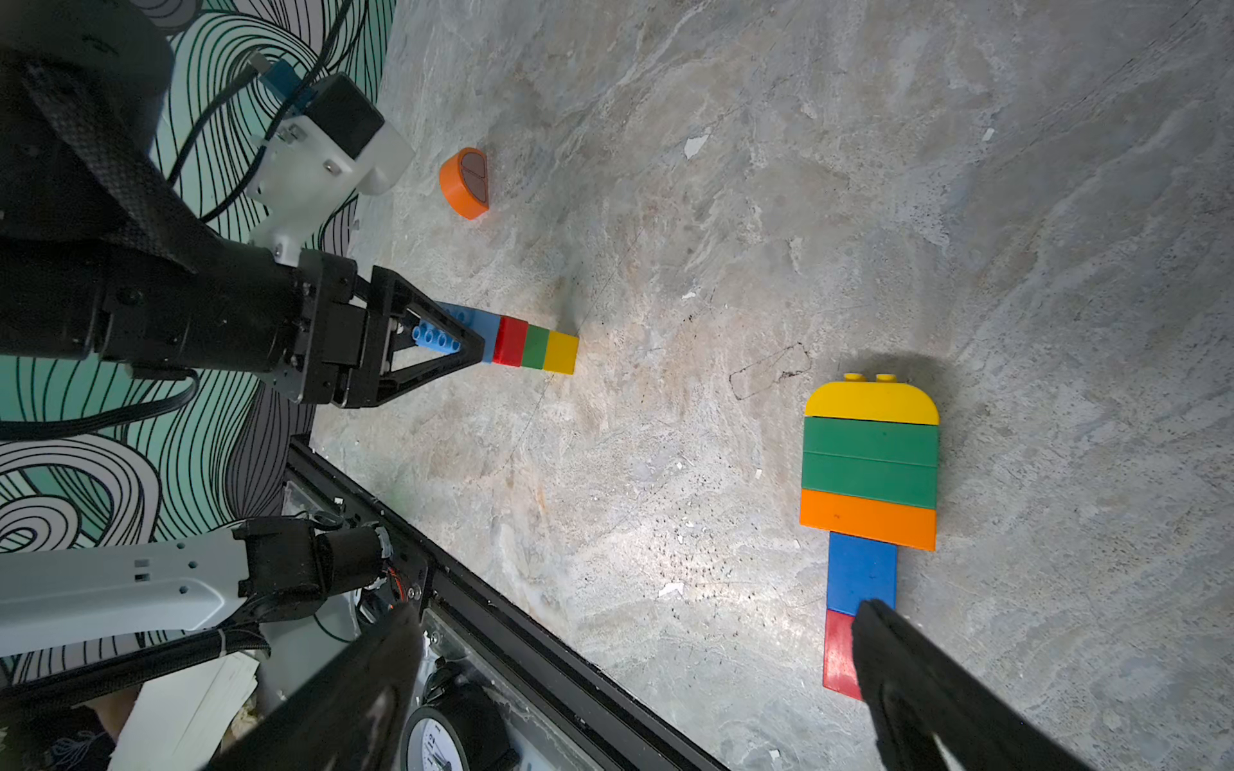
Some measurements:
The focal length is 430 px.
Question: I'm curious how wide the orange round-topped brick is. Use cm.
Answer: roughly 4.9 cm

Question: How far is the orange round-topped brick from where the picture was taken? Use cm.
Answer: roughly 45.3 cm

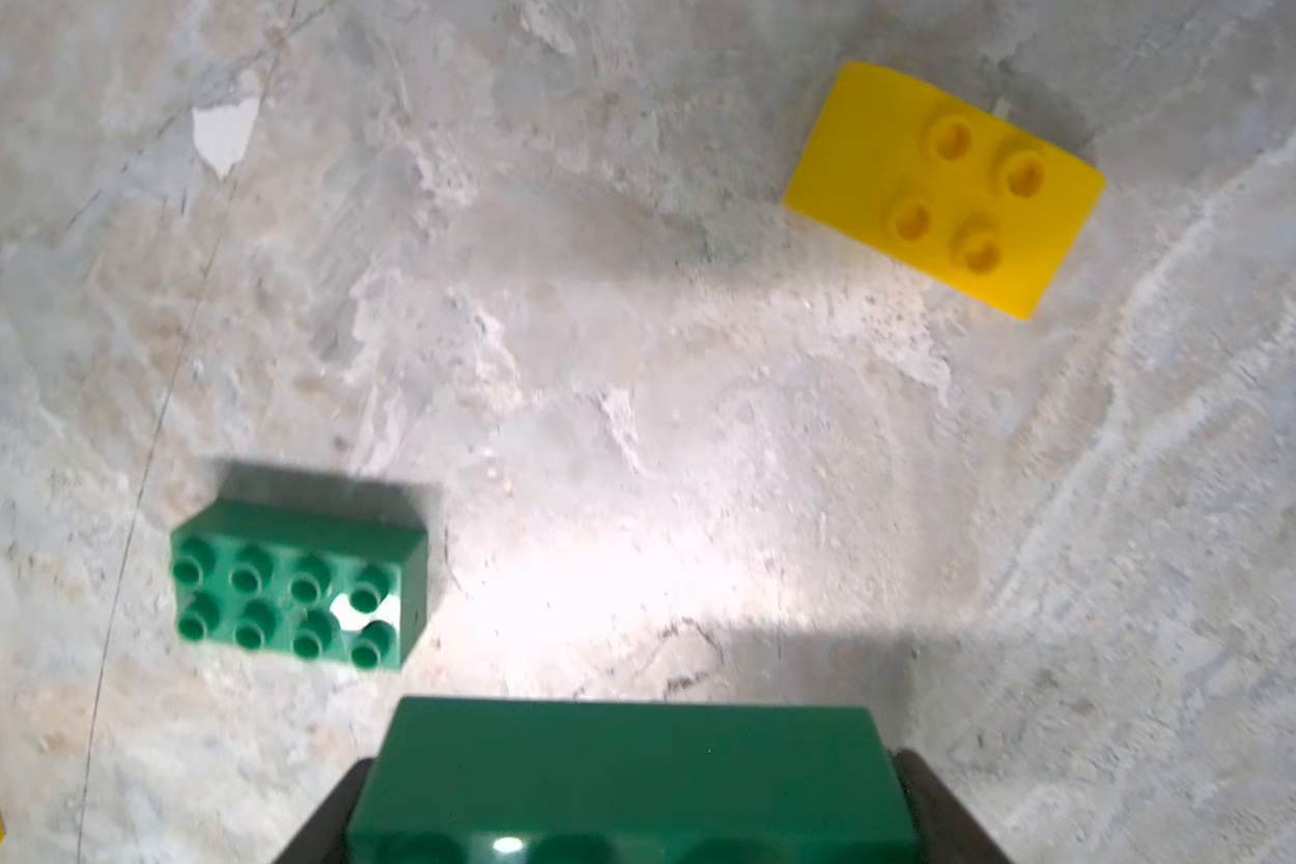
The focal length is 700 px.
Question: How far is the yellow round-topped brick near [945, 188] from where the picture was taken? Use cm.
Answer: roughly 14.6 cm

